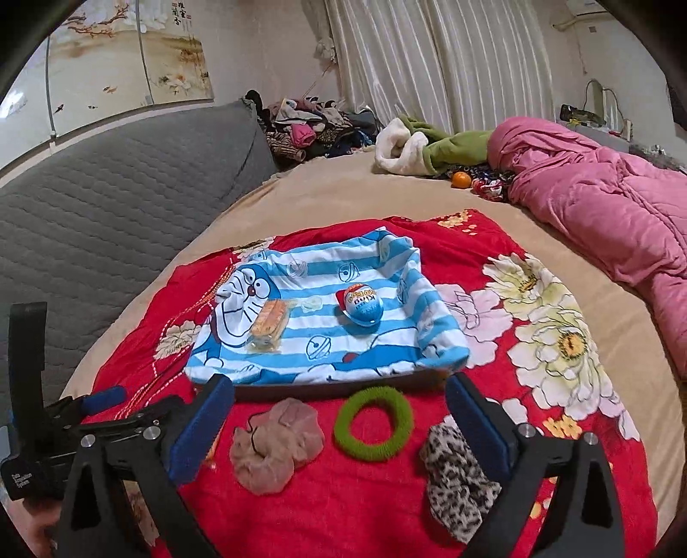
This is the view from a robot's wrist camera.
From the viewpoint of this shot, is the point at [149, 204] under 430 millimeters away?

no

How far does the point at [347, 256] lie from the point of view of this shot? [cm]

Maybe 42.4 centimeters.

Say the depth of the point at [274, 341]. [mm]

Somewhere near 347 millimeters.

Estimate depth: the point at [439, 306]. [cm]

Roughly 27.4 centimeters from the viewpoint.

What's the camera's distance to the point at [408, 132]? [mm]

About 895 millimeters.

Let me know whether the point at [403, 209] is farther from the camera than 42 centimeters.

yes

